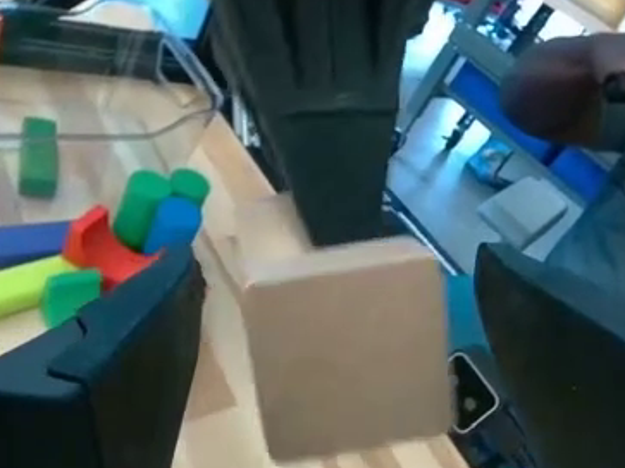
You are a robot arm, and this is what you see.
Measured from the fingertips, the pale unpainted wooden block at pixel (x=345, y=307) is 1.1 inches away.
